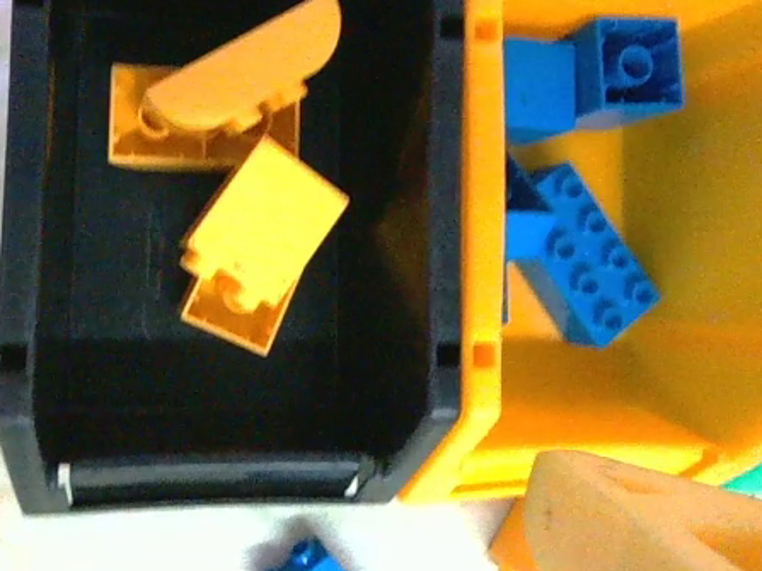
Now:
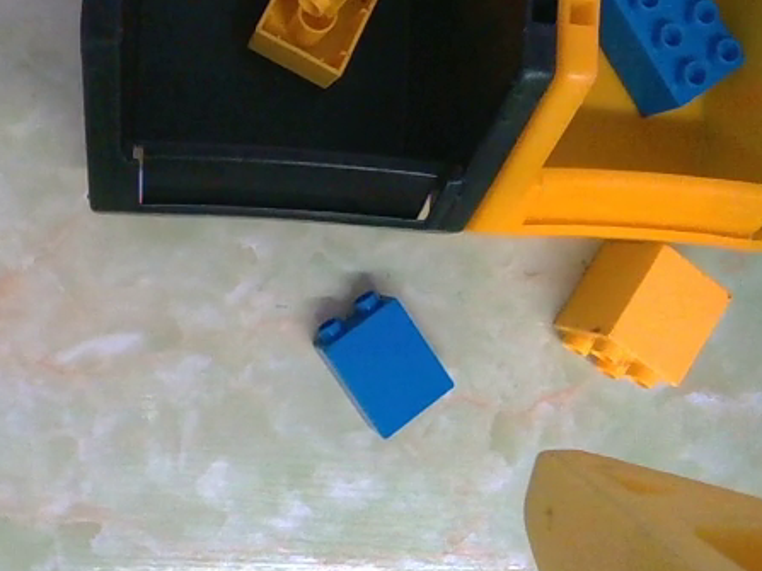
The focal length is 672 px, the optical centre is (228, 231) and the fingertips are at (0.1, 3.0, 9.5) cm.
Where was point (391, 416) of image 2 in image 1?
out of view
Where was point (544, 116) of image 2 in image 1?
[456, 437]
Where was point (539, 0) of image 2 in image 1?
[443, 347]
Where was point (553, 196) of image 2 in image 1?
[478, 470]
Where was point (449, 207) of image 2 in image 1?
[376, 487]
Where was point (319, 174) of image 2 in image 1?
[247, 471]
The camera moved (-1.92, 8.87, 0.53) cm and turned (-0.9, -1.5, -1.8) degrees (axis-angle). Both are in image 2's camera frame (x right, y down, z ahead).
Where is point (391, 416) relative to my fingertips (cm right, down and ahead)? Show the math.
Match in image 1: out of view, so can't triangulate
Estimated depth ≈ 23.0 cm
Right of the camera = (x - centre x) × depth / focal length = (391 - 228) × 23.0 / 672 = 5.6 cm
Down from the camera = (y - centre y) × depth / focal length = (416 - 231) × 23.0 / 672 = 6.3 cm
Offset = (right, down, depth) - fingertips = (5.6, 6.3, 23.0) - (0.1, 3.0, 9.5) = (5.5, 3.3, 13.5) cm
Would the fingertips close on that exact spot? no
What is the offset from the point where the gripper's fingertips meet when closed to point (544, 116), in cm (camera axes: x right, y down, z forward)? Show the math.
Match in image 1: (456, 437)
Lens distortion: small
Corrected for the turn = (456, 437) rotated by (0.9, 1.5, 1.8) degrees = (468, 435)
Shift in y = 435 - 116 = 319 px
Pixels from centre = 435 - 231 = 204 px
Depth = (focal length × move down - pixels from centre × move ahead) / shift = (672 × 8.87 - 204 × 0.53) / 319 = (5960.64 - 108.12) / 319 = 5852.52 / 319 = 18.3 cm
Right of the camera = (x - centre x) × depth / focal length = (544 - 228) × 18.3 / 672 = 8.6 cm
Down from the camera = (y - centre y) × depth / focal length = (116 - 231) × 18.3 / 672 = -3.1 cm
Offset = (right, down, depth) - fingertips = (8.6, -3.1, 18.3) - (0.1, 3.0, 9.5) = (8.5, -6.1, 8.8) cm
Would the fingertips close on that exact spot? no
